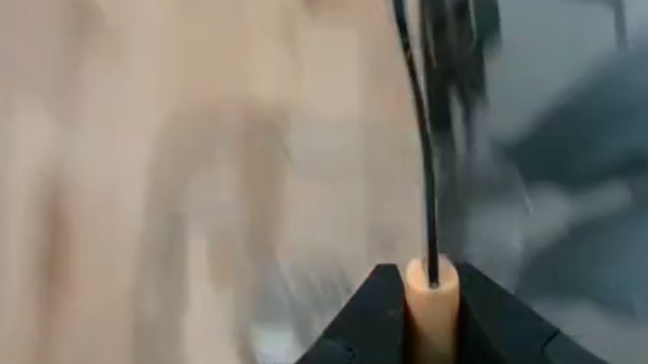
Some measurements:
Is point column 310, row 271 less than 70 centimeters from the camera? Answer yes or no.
yes

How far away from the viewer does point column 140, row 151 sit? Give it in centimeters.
29.3 centimeters

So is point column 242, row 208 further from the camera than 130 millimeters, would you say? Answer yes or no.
yes

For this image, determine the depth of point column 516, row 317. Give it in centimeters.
7.8 centimeters

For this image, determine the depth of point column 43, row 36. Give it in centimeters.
28.8 centimeters

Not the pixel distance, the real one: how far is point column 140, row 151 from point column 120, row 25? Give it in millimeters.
72 millimeters

